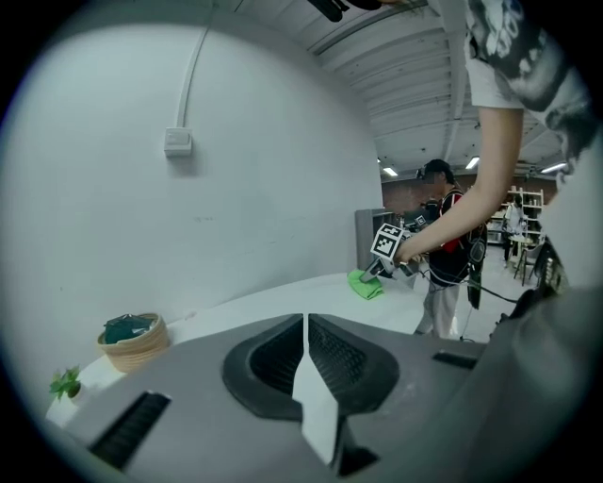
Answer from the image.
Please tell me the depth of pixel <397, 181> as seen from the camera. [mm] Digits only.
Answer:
4317
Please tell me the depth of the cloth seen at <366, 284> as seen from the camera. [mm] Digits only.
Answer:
452
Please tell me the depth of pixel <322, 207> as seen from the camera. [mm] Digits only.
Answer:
833
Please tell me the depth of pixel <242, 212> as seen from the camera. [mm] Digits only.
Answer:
517
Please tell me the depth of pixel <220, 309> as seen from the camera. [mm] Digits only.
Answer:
435
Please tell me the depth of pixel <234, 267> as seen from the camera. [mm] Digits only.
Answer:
505
